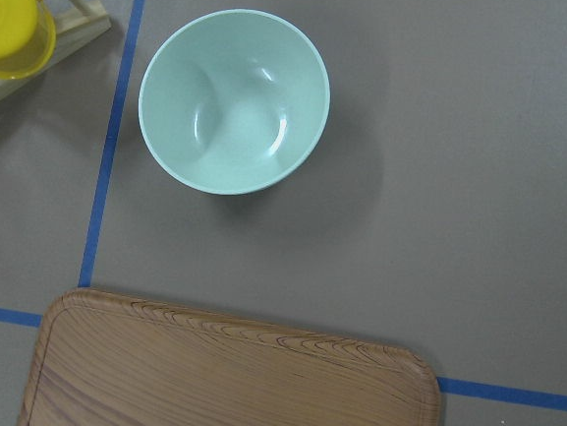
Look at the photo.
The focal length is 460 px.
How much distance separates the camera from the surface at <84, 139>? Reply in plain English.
15.2 in or so.
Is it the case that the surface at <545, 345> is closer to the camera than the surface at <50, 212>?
Yes
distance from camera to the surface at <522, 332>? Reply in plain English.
The surface at <522, 332> sits about 12.7 in away.
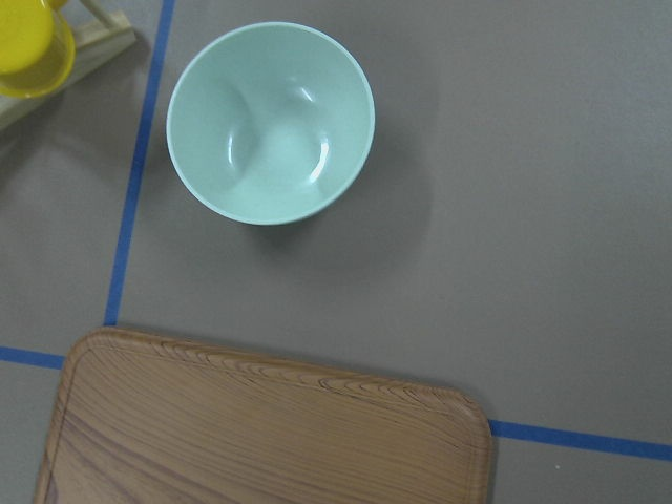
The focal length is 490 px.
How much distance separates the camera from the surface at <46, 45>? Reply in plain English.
12.1 in or so.
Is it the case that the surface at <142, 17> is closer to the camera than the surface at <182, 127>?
No
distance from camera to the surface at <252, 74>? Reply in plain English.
The surface at <252, 74> sits about 13.7 in away.
